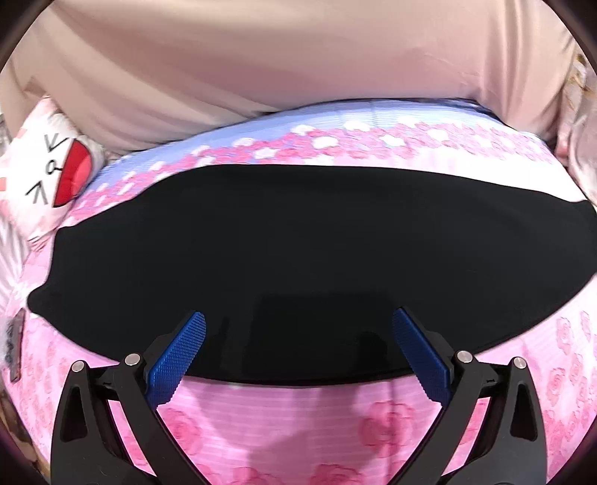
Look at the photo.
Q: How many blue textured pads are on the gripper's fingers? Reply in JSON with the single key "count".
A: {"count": 2}
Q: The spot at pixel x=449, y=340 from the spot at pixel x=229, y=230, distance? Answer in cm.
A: 19.1
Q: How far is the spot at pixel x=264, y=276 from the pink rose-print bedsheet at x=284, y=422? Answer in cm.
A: 10.3
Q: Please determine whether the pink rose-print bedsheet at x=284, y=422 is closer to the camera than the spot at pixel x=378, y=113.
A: Yes.
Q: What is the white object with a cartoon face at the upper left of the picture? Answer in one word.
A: pillow
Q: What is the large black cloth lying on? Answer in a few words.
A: a pink floral bedsheet
